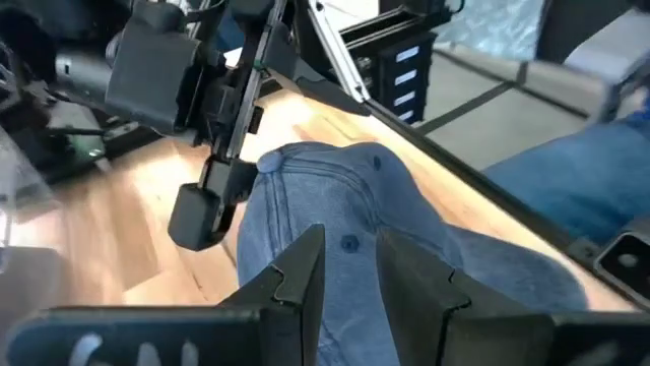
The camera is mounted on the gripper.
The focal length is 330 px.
[request] Along the viewing direction, how far away is the hat located at [335, 203]?
(a) 0.314 m (b) 0.172 m (c) 0.052 m (d) 0.094 m
[reply] b
[request] Please estimate how far the hat located at [335, 203] lies from the point at [574, 19].
(a) 4.682 m (b) 0.992 m (c) 2.155 m
[reply] c
[request] How far off is the point at [179, 62] from whoever took this picture?
(a) 0.305 m (b) 0.083 m (c) 0.159 m
[reply] c
[request] Determine the distance from the point at [615, 73] to the point at [179, 62].
(a) 0.706 m (b) 5.374 m (c) 1.388 m (d) 2.732 m
[reply] a
[request] Need to know the nearer one: the point at [574, 19] or the point at [481, 162].
(a) the point at [481, 162] (b) the point at [574, 19]
[reply] a
[request] From where this photo was taken, how far away is the point at [451, 129]?
(a) 0.408 m (b) 0.816 m (c) 1.634 m
[reply] c
[request] is the point at [615, 73] more distant from the lens than the point at [109, 168]
(a) No (b) Yes
[reply] b
[request] Let me know the depth of the point at [21, 225].
(a) 0.507 m (b) 0.345 m
[reply] b
